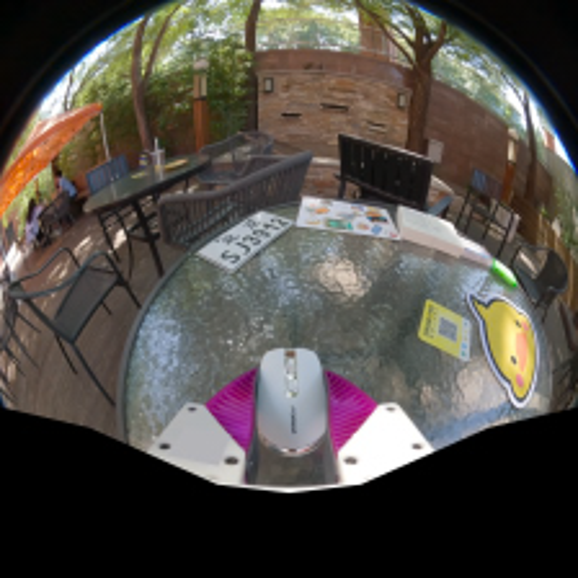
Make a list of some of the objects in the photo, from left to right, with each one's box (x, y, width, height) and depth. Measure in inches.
- sticker sheet: [196, 212, 98, 62], 13.9 in
- gray wicker bench: [196, 132, 78, 54], 78.2 in
- sticker sheet: [297, 196, 103, 44], 17.9 in
- black slatted chair: [335, 134, 99, 78], 33.6 in
- open book: [397, 206, 67, 52], 15.5 in
- yellow QR code card: [418, 299, 52, 62], 9.9 in

